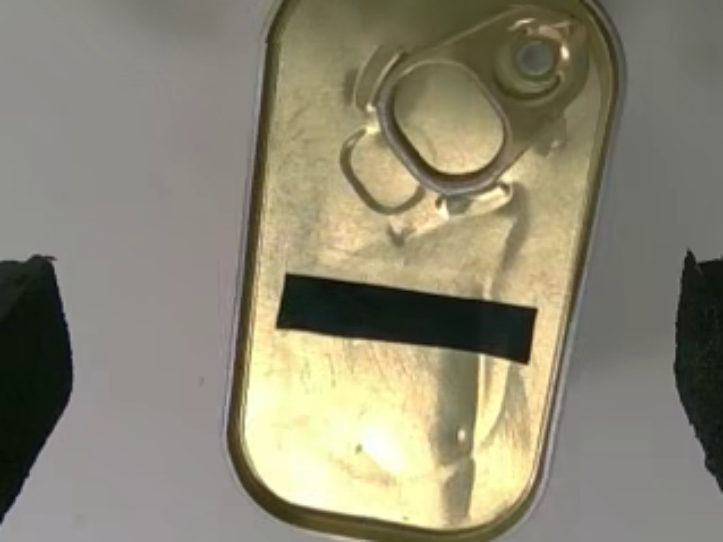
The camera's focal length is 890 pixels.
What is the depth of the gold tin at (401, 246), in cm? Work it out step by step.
Real span ≈ 5.9 cm
Edges: (247, 221), (582, 277)
Span in the image = √((582 − 247)² + (277 − 221)²) = 340 px
Distance from the camera = focal length × real span ÷ span in the image = 890 × 5.9 ÷ 340 = 15.4 cm
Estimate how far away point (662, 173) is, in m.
0.193
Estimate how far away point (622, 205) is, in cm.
19.5
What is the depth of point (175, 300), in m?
0.204
